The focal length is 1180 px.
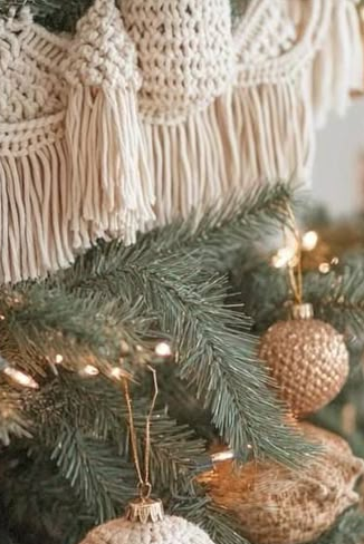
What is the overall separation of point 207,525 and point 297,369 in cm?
11

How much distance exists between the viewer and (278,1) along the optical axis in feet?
2.47

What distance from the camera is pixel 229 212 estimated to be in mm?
708

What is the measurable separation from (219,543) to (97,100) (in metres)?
0.27

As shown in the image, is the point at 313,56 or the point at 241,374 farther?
the point at 313,56

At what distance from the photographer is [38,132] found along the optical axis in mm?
664

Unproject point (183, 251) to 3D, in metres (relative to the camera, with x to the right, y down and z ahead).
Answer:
(0.00, -0.01, 0.70)

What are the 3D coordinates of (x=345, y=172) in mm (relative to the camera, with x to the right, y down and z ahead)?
(215, -131, 1541)

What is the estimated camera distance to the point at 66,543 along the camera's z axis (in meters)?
0.78

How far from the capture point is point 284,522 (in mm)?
703

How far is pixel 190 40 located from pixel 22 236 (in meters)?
0.14

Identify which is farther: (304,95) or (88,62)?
(304,95)

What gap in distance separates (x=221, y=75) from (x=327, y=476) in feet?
0.81

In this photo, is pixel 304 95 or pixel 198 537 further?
pixel 304 95

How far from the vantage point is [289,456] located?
653 millimetres

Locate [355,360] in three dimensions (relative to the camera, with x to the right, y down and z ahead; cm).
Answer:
(13, 7, 90)

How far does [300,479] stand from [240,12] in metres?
0.31

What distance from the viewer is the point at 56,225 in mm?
670

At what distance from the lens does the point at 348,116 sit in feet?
5.00

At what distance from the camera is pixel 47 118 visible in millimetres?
663

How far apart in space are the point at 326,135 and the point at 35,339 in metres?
0.96
